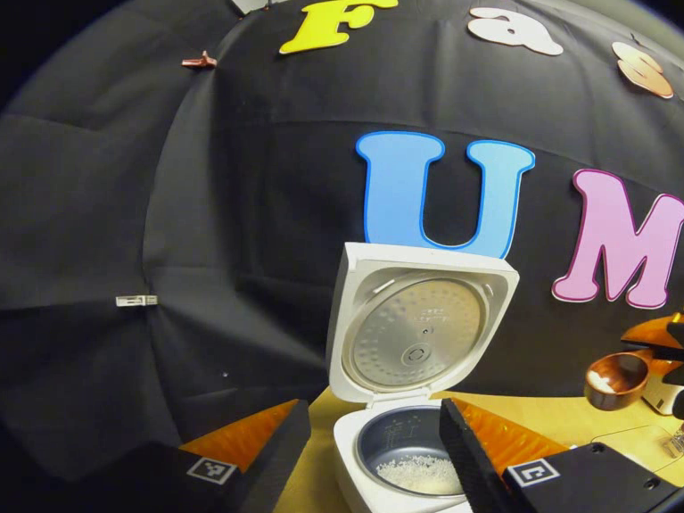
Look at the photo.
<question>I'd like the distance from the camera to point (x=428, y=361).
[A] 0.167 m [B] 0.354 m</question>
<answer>B</answer>
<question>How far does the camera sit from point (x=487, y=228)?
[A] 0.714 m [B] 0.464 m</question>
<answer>B</answer>
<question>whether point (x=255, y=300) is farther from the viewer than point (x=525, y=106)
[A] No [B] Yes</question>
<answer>B</answer>
